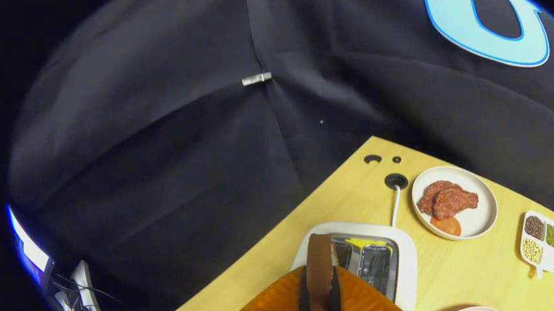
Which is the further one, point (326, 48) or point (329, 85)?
point (329, 85)

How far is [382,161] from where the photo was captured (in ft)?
1.63

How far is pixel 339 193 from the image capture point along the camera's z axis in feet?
1.47

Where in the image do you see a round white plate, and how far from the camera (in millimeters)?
(481,220), 255 millimeters

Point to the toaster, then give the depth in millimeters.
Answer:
[405, 263], 141 millimeters

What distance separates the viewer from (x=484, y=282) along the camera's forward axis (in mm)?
160

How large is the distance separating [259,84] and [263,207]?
0.51 metres

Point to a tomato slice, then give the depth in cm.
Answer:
[447,225], 28.2 cm

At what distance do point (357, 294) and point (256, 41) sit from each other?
0.73 metres

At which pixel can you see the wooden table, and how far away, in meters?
(473,276), 0.181 meters

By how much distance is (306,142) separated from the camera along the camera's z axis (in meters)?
0.81

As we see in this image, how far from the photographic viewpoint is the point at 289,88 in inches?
26.94

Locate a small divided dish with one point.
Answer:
(541, 240)

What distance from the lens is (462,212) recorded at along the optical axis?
0.960 feet

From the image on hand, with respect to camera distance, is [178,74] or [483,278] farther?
[178,74]

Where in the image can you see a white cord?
(396, 204)

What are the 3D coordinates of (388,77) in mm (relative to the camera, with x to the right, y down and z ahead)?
(260, -237, 453)

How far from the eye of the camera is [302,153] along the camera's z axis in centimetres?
82.0

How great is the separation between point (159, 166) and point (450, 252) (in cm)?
73.8

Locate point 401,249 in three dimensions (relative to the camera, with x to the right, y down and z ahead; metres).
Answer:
(0.112, 0.098, 0.154)

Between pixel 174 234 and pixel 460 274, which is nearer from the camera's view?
pixel 460 274

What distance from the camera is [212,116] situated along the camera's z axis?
627 millimetres

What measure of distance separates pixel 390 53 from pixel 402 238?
1.543ft
